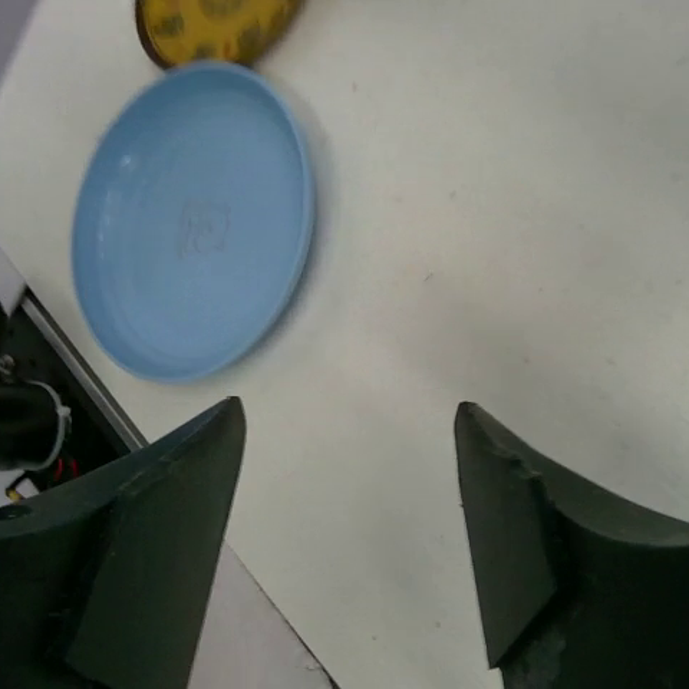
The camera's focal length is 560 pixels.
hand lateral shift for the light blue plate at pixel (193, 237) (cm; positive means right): -11
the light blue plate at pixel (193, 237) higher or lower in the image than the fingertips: higher
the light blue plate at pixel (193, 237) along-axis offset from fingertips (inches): 8
